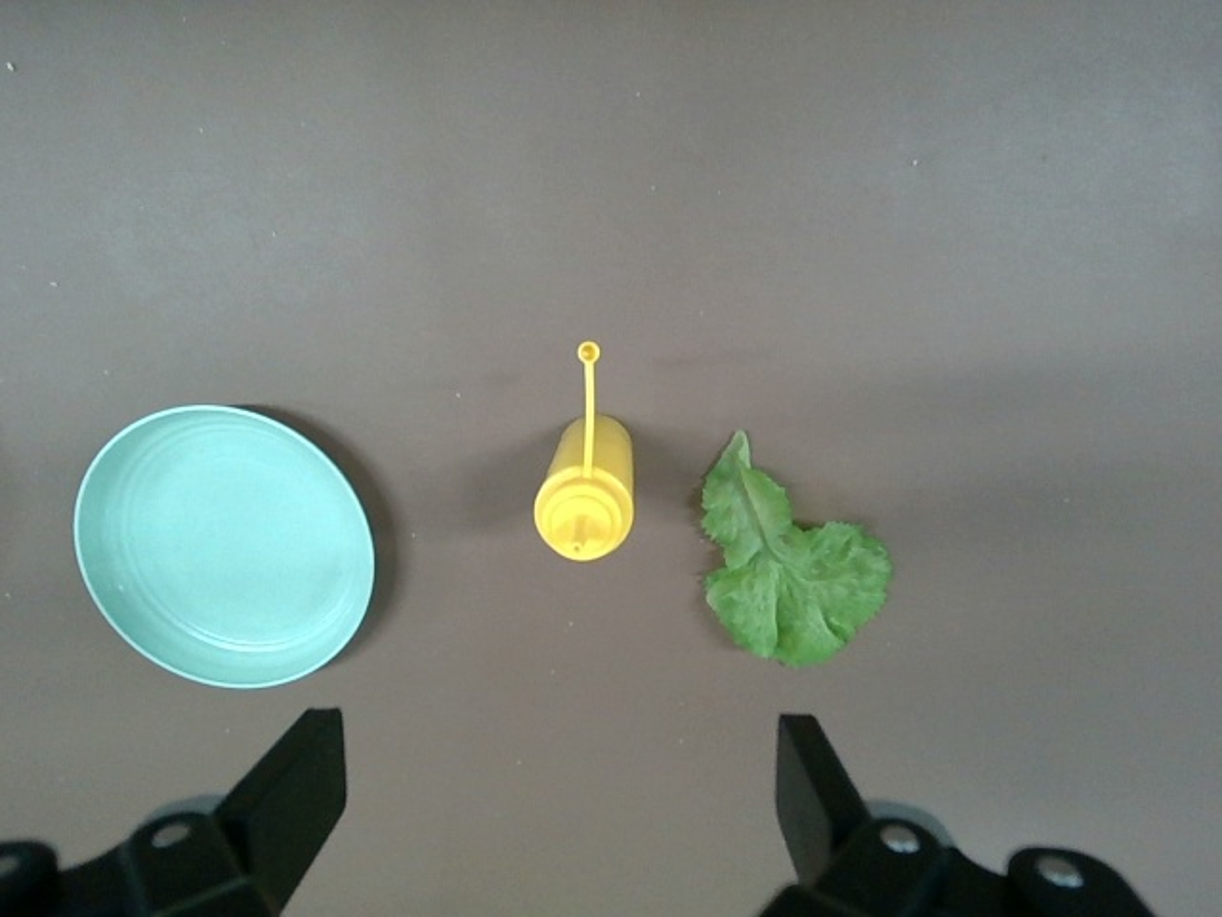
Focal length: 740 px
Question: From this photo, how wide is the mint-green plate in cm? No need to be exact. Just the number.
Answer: 20

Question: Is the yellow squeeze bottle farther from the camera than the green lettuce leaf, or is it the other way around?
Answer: green lettuce leaf

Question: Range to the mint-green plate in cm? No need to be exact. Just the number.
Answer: 50

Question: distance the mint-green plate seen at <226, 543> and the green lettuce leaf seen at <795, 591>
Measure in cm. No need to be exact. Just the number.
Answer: 39

